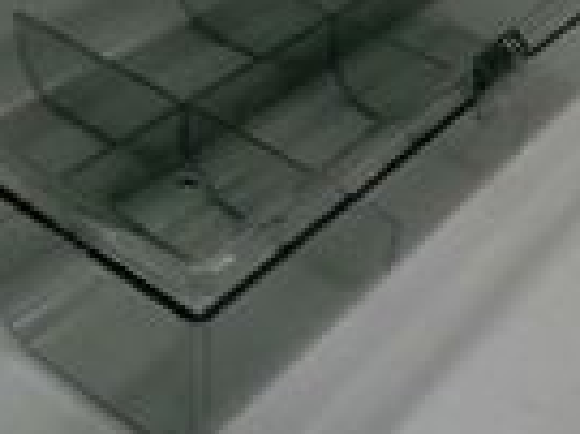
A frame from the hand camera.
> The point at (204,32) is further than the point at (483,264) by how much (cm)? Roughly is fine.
7 cm, approximately.
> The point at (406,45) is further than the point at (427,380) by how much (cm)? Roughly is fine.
10 cm, approximately.
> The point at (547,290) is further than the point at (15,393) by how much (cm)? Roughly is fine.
3 cm, approximately.
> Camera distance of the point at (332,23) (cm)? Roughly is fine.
I'd estimate 28 cm.
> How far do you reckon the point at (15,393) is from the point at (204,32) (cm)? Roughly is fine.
Somewhere around 14 cm.
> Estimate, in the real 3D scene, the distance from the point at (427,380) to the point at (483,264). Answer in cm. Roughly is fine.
They're about 4 cm apart.
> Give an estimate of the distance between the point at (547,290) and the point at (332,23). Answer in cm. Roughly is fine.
That's roughly 10 cm.
